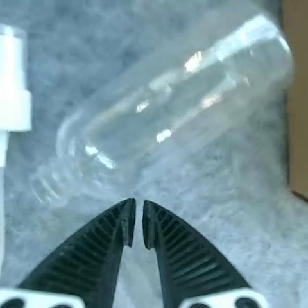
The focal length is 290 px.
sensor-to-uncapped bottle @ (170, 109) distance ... 0.14 m
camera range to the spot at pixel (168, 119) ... 0.14 m
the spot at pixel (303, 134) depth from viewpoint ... 0.13 m
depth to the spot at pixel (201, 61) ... 0.14 m
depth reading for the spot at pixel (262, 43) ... 0.14 m
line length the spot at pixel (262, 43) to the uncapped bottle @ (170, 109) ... 0.06 m
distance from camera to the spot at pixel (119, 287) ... 0.15 m
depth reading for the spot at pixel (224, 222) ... 0.15 m
